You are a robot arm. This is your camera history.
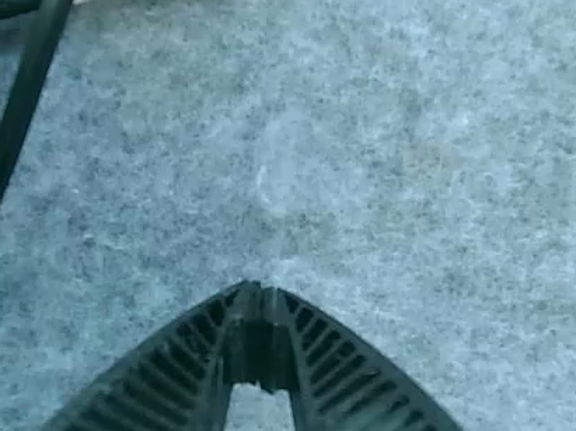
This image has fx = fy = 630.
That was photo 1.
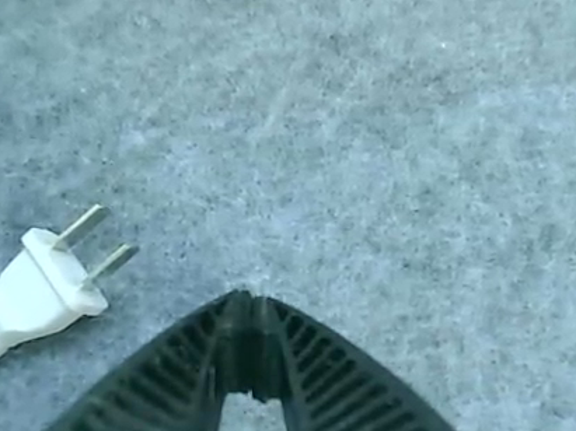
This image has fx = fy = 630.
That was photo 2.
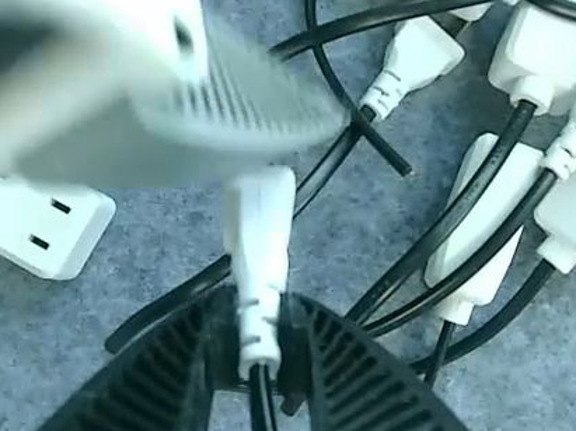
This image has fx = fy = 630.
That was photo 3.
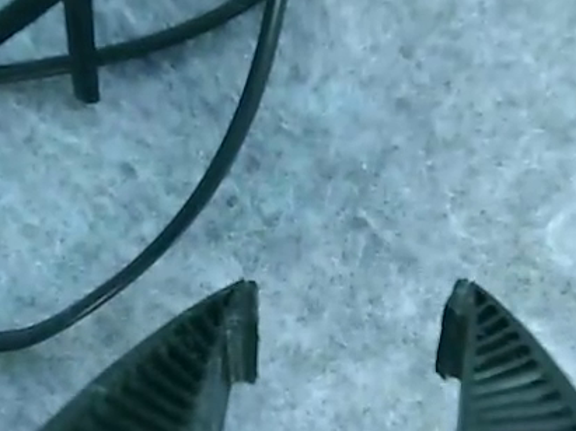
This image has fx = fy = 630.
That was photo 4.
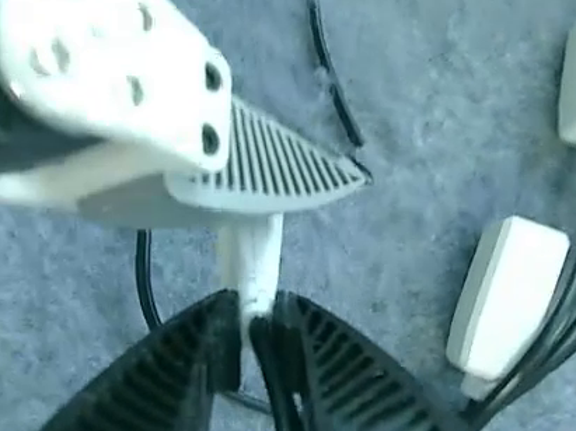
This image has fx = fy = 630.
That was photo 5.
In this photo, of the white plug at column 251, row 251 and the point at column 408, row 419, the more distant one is the white plug at column 251, row 251.
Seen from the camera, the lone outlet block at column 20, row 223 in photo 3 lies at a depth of 7.6 in.
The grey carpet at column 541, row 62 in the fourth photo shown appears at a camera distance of 5.1 in.
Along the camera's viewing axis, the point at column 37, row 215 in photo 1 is 5.5 in out.
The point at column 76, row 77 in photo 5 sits 3.2 in from the camera.
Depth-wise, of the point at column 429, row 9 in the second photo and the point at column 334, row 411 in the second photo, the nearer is the point at column 334, row 411 in the second photo.
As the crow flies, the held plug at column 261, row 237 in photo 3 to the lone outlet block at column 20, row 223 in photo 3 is 4.0 in.
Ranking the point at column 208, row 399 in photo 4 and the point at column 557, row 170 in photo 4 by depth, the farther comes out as the point at column 557, row 170 in photo 4.
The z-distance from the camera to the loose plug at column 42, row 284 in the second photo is 5.8 in.
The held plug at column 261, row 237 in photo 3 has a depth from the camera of 5.0 in.
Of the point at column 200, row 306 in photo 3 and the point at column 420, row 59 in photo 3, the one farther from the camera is the point at column 420, row 59 in photo 3.
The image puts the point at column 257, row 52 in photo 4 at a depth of 5.0 in.
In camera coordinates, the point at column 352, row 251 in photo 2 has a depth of 6.2 in.
